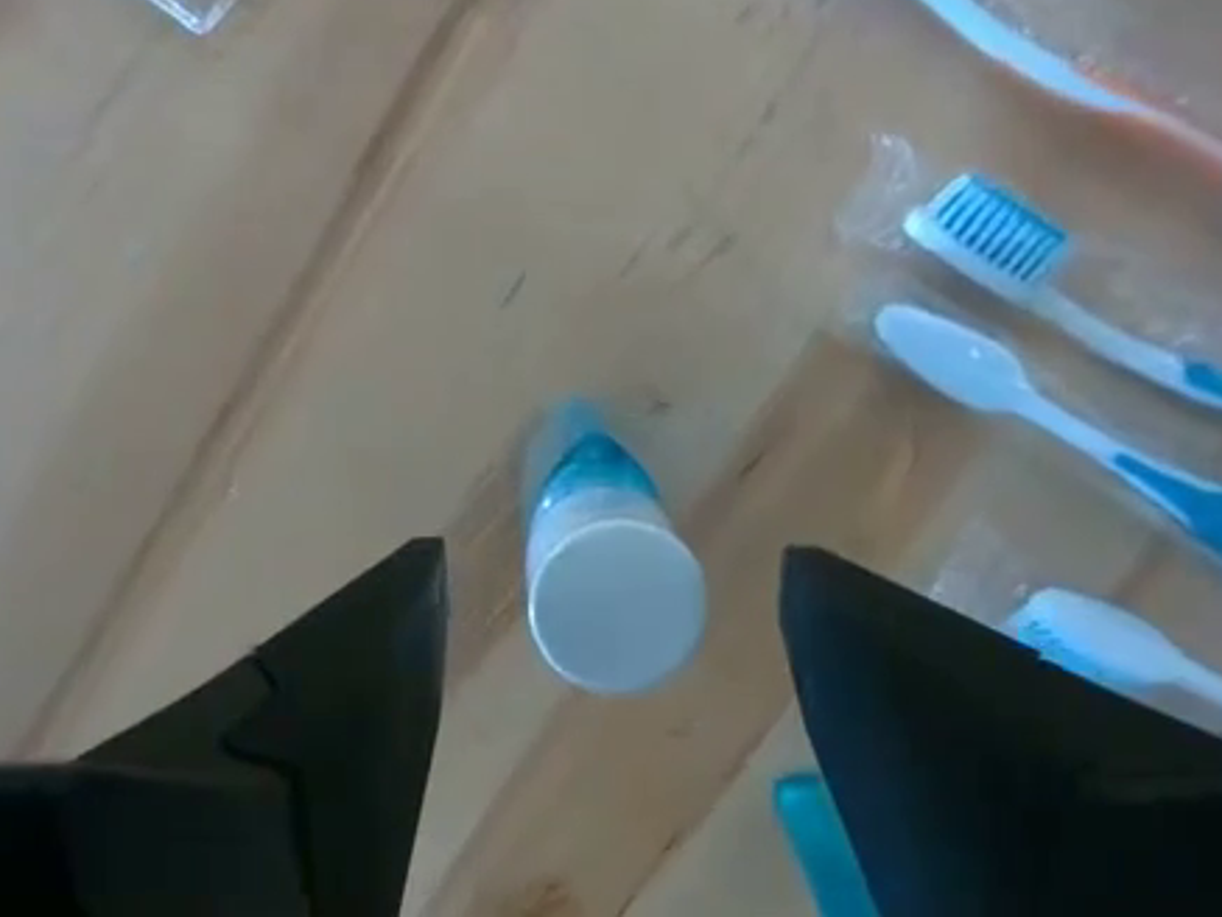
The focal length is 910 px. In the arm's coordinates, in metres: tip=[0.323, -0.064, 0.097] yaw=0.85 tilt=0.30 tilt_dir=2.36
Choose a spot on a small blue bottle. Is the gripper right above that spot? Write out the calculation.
Small blue bottle: pixel (608, 554)
Going straight down, the gripper lands at: (617, 580)
Error right in the image ≈ -0.001 m
Error up in the image ≈ 0.003 m
Image right, in the arm's axes = (cos(yaw), sin(yaw)) = (cos(0.85), sin(0.85)) = (0.660, 0.751)
Image up, in the arm's axes = (-sin(yaw), cos(yaw)) = (-0.751, 0.660)
Move = error right * image right + error up * image up = -0.001 * (0.660, 0.751) + 0.003 * (-0.751, 0.660) = (-0.003, 0.001) m
New position = tip + move = (0.323, -0.064) + (-0.003, 0.001) = (0.320, -0.063) m
Distance to move = sqrt((-0.003)^2 + 0.001^2) = 0.003 m
Lined up (within 0.02 m)? 0.003 < 0.02, so yes
